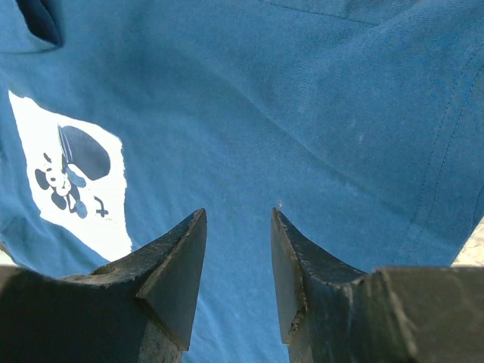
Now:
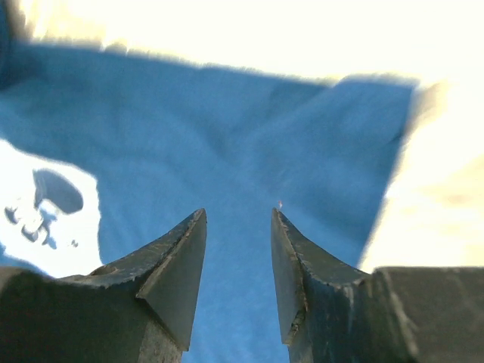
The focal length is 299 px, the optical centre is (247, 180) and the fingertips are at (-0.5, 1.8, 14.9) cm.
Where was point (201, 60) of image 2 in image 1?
out of view
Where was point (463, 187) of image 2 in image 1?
out of view
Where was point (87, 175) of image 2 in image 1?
[112, 135]
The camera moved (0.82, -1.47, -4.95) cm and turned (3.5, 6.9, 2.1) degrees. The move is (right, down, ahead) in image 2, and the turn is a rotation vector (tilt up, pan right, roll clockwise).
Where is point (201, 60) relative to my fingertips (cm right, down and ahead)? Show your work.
Match in image 1: out of view, so can't triangulate
Depth ≈ 22.1 cm
Right of the camera = (x − centre x) × depth / focal length = (201 − 247) × 22.1 / 299 = -3.4 cm
Down from the camera = (y − centre y) × depth / focal length = (60 − 180) × 22.1 / 299 = -8.9 cm
Offset = (right, down, depth) − fingertips = (-3.4, -8.9, 22.1) − (-0.5, 1.8, 14.9) = (-2.9, -10.7, 7.2) cm
Would the fingertips close on that exact spot? no
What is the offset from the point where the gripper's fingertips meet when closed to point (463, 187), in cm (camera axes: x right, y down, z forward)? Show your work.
Match in image 1: out of view, so can't triangulate
Depth ≈ 18.2 cm
Right of the camera ≈ 13.4 cm
Down from the camera ≈ 0.4 cm
Offset = (right, down, depth) − fingertips = (13.4, 0.4, 18.2) − (-0.5, 1.8, 14.9) = (13.9, -1.4, 3.3) cm
Would the fingertips close on that exact spot? no
